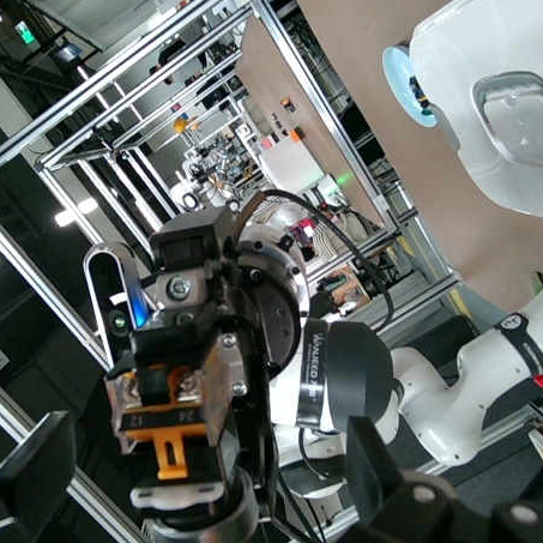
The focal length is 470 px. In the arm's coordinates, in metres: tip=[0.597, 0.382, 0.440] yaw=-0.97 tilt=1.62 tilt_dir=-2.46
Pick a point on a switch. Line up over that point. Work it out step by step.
Switch: pixel (173, 421)
Spot straight below the gripper: (218, 423)
Gap right in the picture ≈ -0.015 m
Gap up in the picture ≈ 0.012 m
Picture right, in the arm's axes = (cos(yaw), sin(yaw)) = (cos(-0.97), sin(-0.97)) = (0.565, -0.825)
Picture up, in the arm's axes = (-sin(yaw), cos(yaw)) = (0.825, 0.565)
Move = gap right × picture right + gap up × picture up = -0.015 × (0.565, -0.825) + 0.012 × (0.825, 0.565) = (0.001, 0.019) m
Target = tip + move = (0.597, 0.382) + (0.001, 0.019) = (0.598, 0.401) m
Distance to move = √(0.001² + 0.019²) = 0.019 m
Lined up before the move (within 0.02 m)? 0.019 < 0.02, so yes
